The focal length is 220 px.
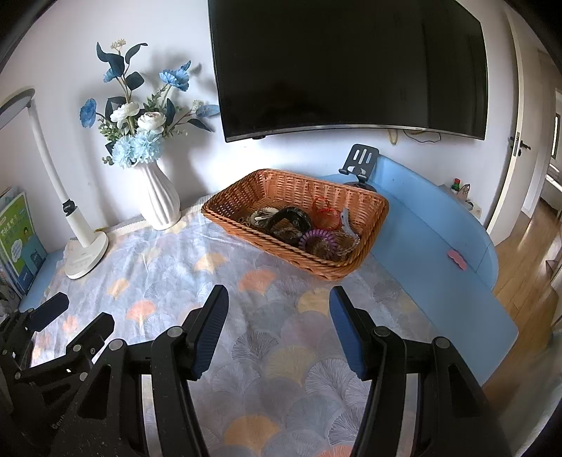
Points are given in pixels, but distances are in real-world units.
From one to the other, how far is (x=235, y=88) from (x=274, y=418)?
476 mm

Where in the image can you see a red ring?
(325, 208)

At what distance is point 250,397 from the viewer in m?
0.18

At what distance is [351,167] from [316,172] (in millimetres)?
134

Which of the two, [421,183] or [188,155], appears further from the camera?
[188,155]

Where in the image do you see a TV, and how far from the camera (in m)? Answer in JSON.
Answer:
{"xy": [348, 63], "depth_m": 0.320}

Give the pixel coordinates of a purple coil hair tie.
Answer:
(319, 234)

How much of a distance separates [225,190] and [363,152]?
0.32 m

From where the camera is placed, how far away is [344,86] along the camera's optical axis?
0.35 m

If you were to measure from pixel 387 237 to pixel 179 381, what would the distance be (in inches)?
15.47

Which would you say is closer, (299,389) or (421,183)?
(299,389)

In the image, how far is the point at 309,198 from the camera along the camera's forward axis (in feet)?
1.39

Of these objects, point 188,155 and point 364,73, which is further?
point 188,155

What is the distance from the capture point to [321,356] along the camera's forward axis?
21.5 cm

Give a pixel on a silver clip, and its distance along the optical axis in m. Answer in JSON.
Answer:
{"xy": [346, 220], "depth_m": 0.360}

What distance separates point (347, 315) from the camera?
0.09 m

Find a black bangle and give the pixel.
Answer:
(293, 216)

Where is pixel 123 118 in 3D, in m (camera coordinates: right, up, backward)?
(-0.286, 0.208, -0.273)

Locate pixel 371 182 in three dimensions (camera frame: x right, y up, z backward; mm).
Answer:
(242, 138, -535)

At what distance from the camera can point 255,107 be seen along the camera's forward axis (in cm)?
34.4

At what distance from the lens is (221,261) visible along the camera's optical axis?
1.150 feet

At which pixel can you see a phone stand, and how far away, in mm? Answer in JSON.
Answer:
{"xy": [362, 162], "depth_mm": 446}

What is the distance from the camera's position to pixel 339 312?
0.322 ft
